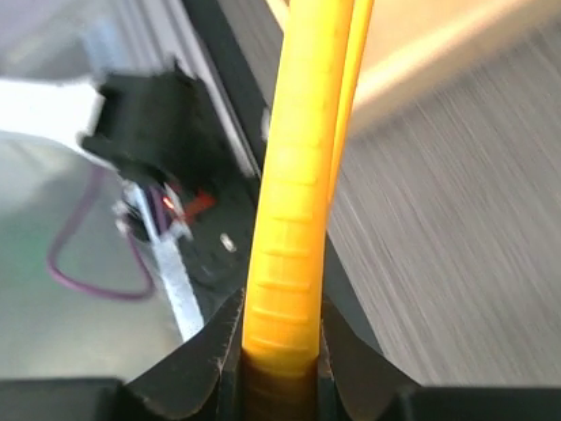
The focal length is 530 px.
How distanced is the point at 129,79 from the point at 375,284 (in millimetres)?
254

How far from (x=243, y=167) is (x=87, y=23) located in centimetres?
30.3

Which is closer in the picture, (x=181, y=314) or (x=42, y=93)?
(x=42, y=93)

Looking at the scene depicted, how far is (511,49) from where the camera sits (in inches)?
17.26

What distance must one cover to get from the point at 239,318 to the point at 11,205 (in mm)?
609

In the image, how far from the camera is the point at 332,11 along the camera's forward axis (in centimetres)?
8.9

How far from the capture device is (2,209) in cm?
64.0

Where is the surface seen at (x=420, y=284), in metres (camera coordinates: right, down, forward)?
(0.113, 0.060, 0.423)

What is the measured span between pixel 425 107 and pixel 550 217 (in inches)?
5.40

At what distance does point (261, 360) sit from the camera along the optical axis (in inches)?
3.69

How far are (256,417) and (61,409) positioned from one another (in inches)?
2.76

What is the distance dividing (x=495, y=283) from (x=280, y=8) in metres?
0.29

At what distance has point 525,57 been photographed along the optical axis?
43.2 centimetres

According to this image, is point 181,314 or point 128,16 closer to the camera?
point 181,314

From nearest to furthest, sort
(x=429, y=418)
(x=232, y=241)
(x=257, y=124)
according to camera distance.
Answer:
(x=429, y=418) → (x=232, y=241) → (x=257, y=124)

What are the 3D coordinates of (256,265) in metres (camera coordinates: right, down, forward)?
(-0.004, 0.010, 0.092)

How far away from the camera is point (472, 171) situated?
1.403 ft

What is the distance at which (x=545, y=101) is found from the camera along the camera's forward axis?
41.8cm

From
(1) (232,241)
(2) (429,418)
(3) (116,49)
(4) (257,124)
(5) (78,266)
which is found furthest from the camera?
(3) (116,49)

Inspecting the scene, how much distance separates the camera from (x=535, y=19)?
16.74 inches

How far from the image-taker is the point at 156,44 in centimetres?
59.6

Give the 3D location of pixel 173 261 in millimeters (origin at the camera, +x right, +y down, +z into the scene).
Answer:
(-104, 50, 519)
